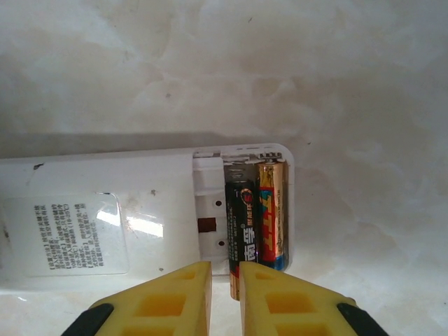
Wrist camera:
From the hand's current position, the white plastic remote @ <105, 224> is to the left.
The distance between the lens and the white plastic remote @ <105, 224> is 9.6 cm.
